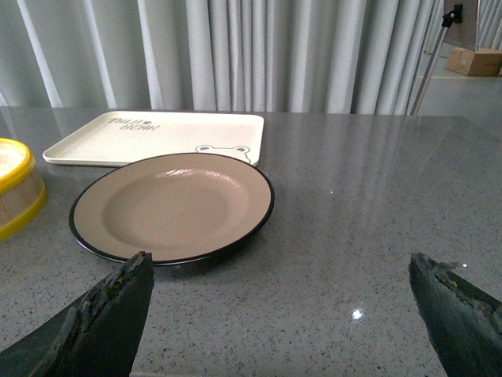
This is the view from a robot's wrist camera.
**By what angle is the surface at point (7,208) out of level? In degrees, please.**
86°.

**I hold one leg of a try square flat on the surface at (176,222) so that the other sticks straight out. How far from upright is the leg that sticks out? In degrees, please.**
3°.

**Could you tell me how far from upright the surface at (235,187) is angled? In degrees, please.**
58°.

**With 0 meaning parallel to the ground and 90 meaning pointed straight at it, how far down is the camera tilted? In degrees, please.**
30°.

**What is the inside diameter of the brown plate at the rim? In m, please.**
0.201 m.

